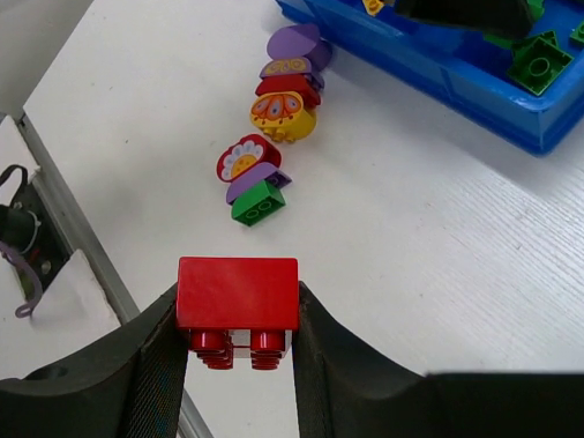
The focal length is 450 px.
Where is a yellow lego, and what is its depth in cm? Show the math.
Position in the image: (279, 113)
Endpoints: (251, 116), (315, 116)
Apparent size = 315 - 251 = 64 px
Actual size ≈ 6.7 cm
Distance from the camera = focal length · actual size / apparent size = 450 · 6.7 / 64 = 47.1 cm
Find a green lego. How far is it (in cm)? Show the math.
Position in the image: (262, 199)
Endpoints: (233, 219), (277, 189)
Apparent size = √((277 - 233)² + (219 - 189)²) = 53 px
Actual size ≈ 5.3 cm
Distance from the camera = focal length · actual size / apparent size = 450 · 5.3 / 53 = 45.0 cm
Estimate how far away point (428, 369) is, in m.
0.35
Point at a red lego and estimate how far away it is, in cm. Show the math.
Position in the image: (236, 303)
Endpoints: (176, 312), (298, 314)
Apparent size = √((298 - 176)² + (314 - 312)²) = 122 px
Actual size ≈ 3.1 cm
Distance from the camera = focal length · actual size / apparent size = 450 · 3.1 / 122 = 11.4 cm
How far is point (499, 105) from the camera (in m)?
0.32
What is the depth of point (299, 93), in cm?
45.3
